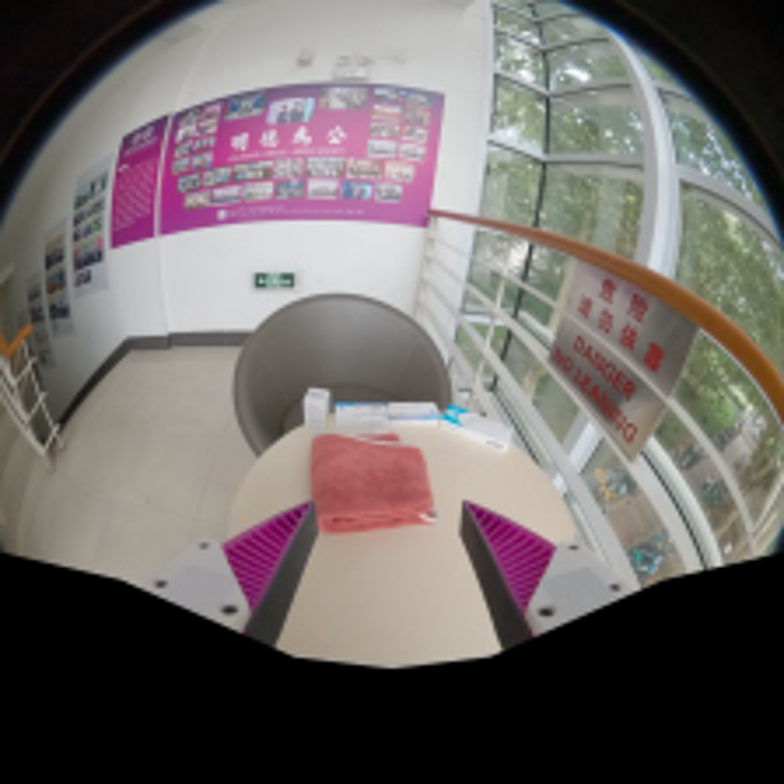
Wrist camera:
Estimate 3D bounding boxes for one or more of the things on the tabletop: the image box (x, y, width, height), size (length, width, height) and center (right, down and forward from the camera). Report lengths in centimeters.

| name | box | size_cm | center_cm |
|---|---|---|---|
| red folded towel | [312, 434, 122, 98] | [17.7, 16.0, 6.1] | [-3.6, 13.9, 47.2] |

